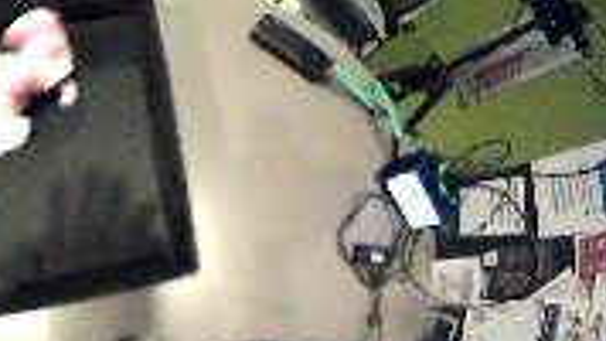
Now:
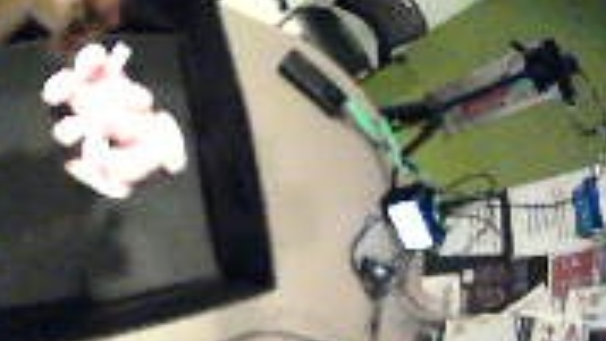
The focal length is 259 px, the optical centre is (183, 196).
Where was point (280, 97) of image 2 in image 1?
[253, 66]
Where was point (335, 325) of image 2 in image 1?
[327, 319]
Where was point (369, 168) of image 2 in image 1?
[363, 139]
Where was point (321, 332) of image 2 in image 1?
[306, 325]
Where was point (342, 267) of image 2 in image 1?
[331, 252]
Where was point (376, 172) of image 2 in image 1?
[371, 142]
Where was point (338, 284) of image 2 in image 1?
[329, 272]
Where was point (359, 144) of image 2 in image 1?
[349, 112]
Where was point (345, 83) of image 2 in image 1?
[333, 47]
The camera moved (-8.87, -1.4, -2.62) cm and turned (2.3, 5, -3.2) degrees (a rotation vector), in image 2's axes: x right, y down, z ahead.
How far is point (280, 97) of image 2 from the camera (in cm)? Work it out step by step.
In image 1: (253, 66)
Lens distortion: too large to triangulate
Depth ≈ 45.9 cm
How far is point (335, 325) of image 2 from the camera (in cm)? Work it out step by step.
In image 1: (327, 319)
Lens distortion: too large to triangulate
Depth ≈ 37.1 cm
